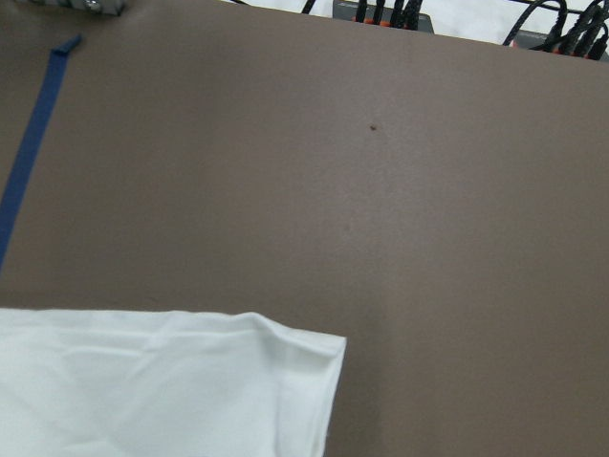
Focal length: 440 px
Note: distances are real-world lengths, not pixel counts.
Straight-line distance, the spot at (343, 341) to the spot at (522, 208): 5.4 in.
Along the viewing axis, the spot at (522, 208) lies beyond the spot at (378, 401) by 1.8 in.
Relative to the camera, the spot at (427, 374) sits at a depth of 8.6 in.
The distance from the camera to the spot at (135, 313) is 7.8 in.
